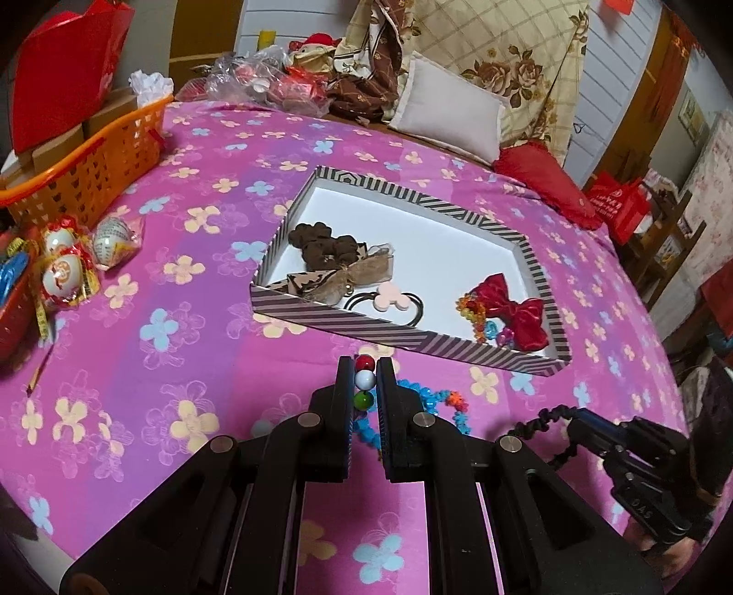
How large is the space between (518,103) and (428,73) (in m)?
0.39

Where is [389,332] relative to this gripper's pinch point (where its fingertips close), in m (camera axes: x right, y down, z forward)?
(0.021, -0.009, 0.093)

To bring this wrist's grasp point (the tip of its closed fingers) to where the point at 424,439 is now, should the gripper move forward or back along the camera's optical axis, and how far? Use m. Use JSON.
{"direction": "back", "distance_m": 0.059}

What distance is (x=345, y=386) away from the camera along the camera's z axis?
0.10 m

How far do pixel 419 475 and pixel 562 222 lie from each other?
823mm

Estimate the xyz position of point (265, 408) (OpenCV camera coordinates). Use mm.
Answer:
(-70, 78, 184)

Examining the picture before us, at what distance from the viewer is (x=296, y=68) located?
664mm

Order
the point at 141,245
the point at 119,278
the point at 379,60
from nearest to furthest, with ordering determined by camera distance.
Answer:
the point at 119,278 → the point at 141,245 → the point at 379,60

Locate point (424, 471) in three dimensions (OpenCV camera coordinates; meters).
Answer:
(0.017, 0.047, 0.066)

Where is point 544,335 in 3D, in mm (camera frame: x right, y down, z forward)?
(202, 40, 265)

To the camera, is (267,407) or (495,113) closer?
(267,407)

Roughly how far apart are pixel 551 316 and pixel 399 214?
242 millimetres

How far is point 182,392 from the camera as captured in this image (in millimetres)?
170

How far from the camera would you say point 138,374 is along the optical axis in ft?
0.54

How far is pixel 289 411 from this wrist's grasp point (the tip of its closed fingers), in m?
0.09

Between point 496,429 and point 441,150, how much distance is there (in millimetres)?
836

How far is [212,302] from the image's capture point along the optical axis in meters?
0.23

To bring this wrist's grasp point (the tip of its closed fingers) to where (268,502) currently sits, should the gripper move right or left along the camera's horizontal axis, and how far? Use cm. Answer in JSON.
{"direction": "left", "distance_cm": 2.0}

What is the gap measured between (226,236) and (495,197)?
530 mm

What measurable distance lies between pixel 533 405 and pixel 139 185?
586mm

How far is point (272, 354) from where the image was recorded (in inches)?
8.35

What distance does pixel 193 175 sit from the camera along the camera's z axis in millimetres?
336

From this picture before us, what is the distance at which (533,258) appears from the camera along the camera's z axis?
0.35 meters

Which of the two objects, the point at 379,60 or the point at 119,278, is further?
the point at 379,60

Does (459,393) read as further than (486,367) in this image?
No

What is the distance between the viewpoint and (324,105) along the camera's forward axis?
0.70 metres

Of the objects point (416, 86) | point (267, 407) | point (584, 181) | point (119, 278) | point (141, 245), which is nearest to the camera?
point (267, 407)
